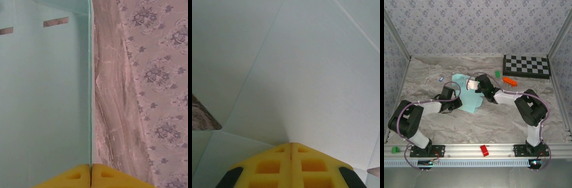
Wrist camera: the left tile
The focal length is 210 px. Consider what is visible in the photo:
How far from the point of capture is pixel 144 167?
393mm

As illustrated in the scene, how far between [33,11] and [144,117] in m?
0.343

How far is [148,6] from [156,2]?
16mm

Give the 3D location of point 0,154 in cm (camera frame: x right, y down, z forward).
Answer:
(-6.6, 4.3, 14.8)

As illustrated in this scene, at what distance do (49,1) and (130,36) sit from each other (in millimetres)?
311

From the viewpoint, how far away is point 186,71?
0.392 meters

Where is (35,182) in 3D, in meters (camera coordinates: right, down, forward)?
(-0.039, 0.059, 0.141)

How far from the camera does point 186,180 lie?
1.368ft

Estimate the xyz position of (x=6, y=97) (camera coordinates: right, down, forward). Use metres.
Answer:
(-0.064, 0.002, 0.155)

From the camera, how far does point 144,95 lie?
44.1 centimetres

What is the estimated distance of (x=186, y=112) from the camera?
0.400m

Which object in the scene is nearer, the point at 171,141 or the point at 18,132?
the point at 18,132

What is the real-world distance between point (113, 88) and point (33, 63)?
8.09 inches

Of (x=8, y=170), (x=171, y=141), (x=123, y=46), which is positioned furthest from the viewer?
(x=171, y=141)

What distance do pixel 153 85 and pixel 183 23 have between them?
0.124 meters

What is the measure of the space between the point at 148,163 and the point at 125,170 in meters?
0.092

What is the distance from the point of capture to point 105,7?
14.24 inches

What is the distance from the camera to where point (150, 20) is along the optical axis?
1.358 feet

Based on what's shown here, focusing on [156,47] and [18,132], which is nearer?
[18,132]

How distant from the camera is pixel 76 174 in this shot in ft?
0.269

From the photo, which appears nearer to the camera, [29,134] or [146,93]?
[29,134]

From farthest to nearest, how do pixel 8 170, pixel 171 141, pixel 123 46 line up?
pixel 171 141, pixel 123 46, pixel 8 170

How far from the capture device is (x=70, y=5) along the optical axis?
14.7 cm
